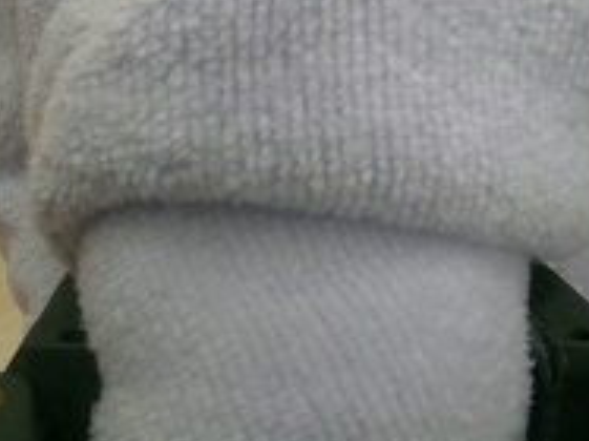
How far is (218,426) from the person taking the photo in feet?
0.21

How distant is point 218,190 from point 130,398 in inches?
0.95

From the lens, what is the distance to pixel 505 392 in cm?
7.2

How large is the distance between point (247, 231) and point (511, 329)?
30 millimetres

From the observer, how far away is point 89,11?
0.224ft

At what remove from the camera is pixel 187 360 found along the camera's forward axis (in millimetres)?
67

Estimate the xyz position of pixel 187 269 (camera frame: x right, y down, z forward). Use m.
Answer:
(-0.011, 0.005, 0.068)

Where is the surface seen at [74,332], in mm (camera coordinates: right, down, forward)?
(-26, 13, 77)

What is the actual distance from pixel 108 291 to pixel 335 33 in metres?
0.04

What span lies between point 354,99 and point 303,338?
0.02 meters

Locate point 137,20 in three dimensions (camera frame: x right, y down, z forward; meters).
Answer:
(-0.015, -0.019, 0.063)

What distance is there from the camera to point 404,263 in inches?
2.65

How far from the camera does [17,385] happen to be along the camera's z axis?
70mm

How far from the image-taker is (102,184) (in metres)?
0.07

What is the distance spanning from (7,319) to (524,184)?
0.23 metres

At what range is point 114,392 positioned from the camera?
72 mm

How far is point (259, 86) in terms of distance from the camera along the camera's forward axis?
6.3cm

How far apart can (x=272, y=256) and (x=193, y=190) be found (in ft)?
0.03
